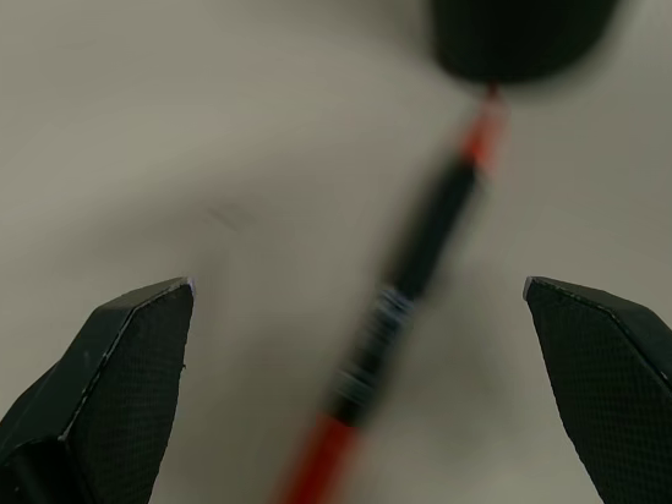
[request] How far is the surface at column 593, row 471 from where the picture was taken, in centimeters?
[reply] 8.1 cm.
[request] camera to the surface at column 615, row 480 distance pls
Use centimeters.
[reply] 7.4 cm.
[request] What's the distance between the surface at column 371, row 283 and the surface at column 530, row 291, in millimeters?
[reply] 48 mm.
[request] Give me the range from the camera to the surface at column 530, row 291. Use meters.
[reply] 0.102 m.
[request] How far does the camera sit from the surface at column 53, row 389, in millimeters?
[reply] 61 mm.
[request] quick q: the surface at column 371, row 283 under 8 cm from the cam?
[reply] Nope.
